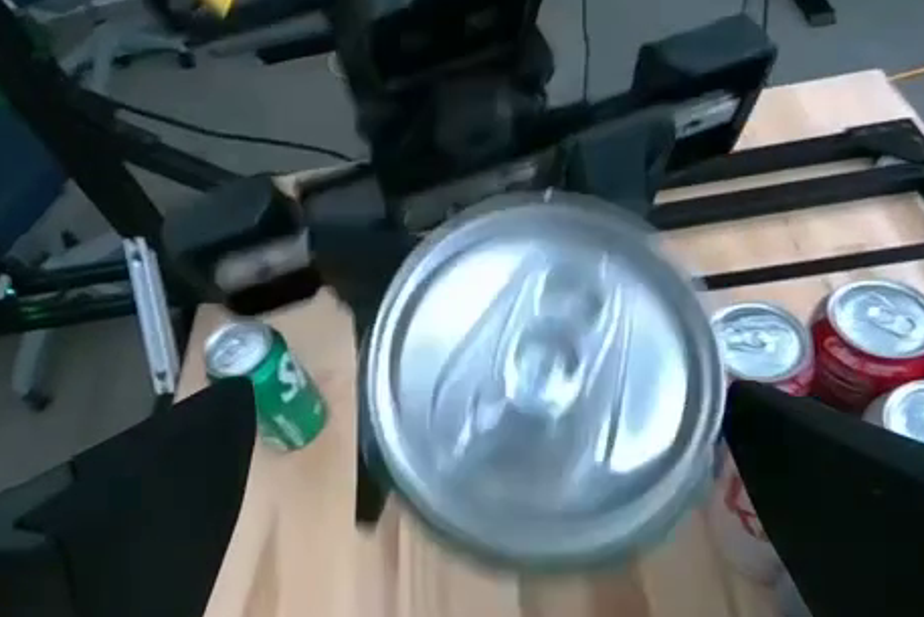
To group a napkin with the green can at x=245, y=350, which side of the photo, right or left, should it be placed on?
Left.
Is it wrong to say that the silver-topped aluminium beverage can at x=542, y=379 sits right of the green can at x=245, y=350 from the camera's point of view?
No.
